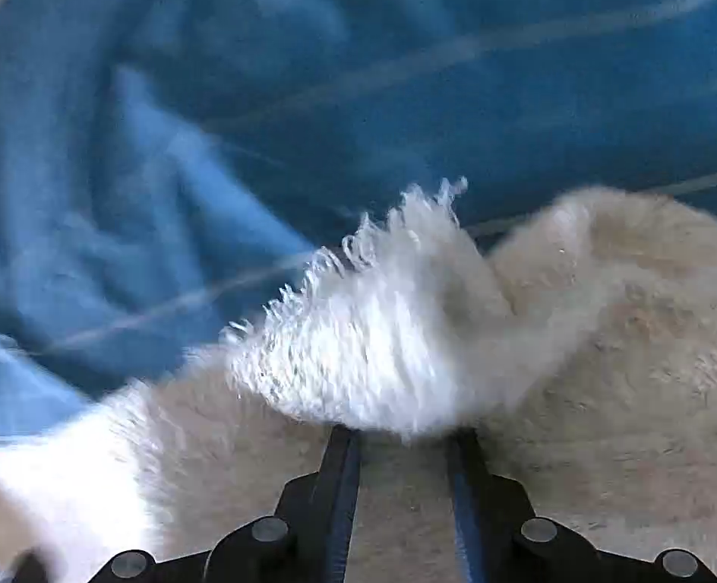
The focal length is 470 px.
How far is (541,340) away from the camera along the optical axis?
0.323 feet

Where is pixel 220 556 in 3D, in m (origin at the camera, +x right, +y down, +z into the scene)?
(-0.022, 0.040, 0.065)

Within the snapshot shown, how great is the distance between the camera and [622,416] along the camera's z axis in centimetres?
9.8

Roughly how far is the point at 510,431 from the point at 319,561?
0.191 feet

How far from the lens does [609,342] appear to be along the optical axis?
97 mm

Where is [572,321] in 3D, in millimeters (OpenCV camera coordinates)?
(45, 6, 97)

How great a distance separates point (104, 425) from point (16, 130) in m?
0.174

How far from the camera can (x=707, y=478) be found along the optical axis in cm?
9.0

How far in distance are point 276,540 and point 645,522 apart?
8.8 centimetres

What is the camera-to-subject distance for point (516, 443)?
107 mm

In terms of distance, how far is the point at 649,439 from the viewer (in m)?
0.095

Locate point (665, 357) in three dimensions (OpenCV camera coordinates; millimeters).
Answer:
(67, 14, 92)

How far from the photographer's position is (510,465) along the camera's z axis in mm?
105

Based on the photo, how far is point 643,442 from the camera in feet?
0.315

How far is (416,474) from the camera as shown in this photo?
0.365ft

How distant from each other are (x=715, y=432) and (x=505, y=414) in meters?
0.053
